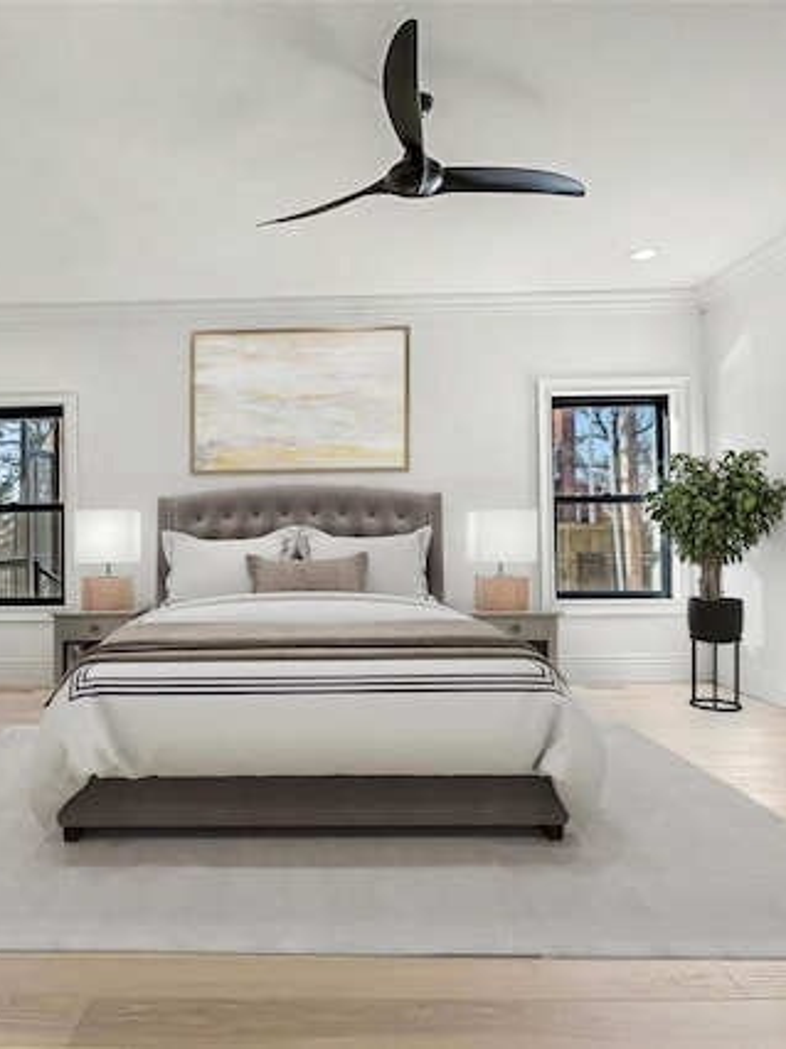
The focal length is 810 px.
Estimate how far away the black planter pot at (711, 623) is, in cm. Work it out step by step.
Endpoints: (687, 620), (743, 620)
Actual size ~ 31.5 cm
Size in the image = 743 - 687 = 56 px
Distance = focal length * actual size / size in the image = 810 * 31.5 / 56 = 455.6 cm
